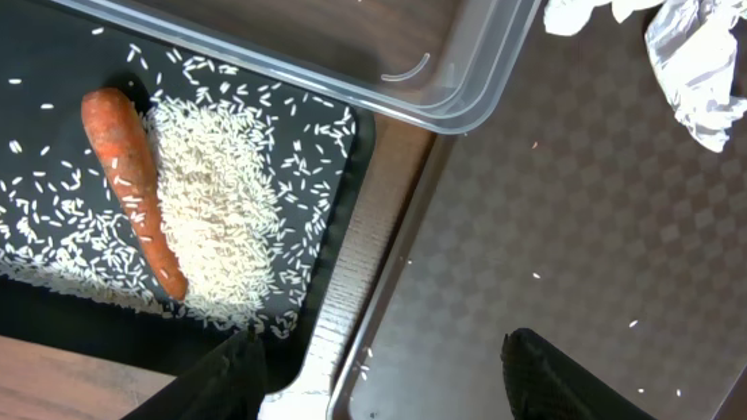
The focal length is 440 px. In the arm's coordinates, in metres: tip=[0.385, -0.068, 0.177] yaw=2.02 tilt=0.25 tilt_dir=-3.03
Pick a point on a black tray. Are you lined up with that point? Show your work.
Black tray: pixel (12, 309)
Where the gripper would land: (353, 189)
Gap right in the picture ≈ -0.203 m
Gap up in the picture ≈ -0.071 m
Picture right, in the arm's axes = (cos(yaw), sin(yaw)) = (cos(2.02), sin(2.02)) = (-0.434, 0.901)
Picture up, in the arm's axes = (-sin(yaw), cos(yaw)) = (-0.901, -0.434)
Move = gap right · picture right + gap up · picture up = -0.203 · (-0.434, 0.901) + (-0.071) · (-0.901, -0.434) = (0.152, -0.152) m
Goal = tip + move = (0.385, -0.068) + (0.152, -0.152) = (0.537, -0.220) m
Length of the move = √(0.152² + (-0.152)²) = 0.215 m
Lined up (within 0.02 m)? 0.215 ≥ 0.02, so no
